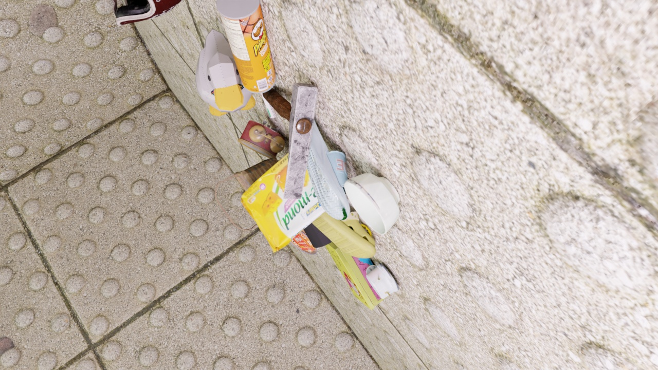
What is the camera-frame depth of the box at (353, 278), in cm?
135.0
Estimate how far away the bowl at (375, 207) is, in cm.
83.8
